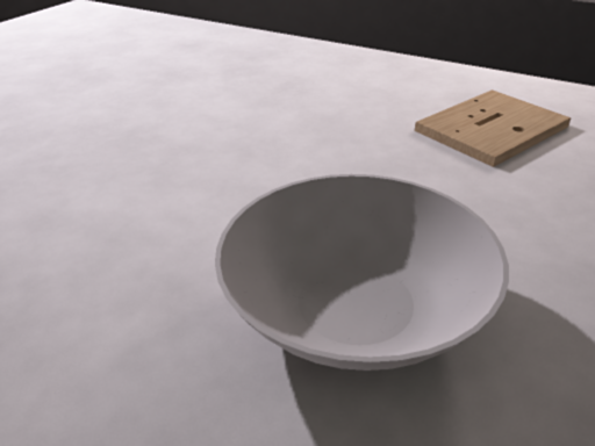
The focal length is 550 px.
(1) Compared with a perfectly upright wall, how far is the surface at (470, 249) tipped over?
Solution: 33°.
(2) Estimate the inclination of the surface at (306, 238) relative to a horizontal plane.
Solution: 43°.
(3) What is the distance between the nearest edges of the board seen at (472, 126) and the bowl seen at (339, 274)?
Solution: 14 cm.
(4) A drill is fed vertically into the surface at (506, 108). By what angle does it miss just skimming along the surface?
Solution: 89°.
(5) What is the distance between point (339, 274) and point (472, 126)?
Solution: 25 cm.
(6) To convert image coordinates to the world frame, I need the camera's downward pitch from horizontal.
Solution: 36°.
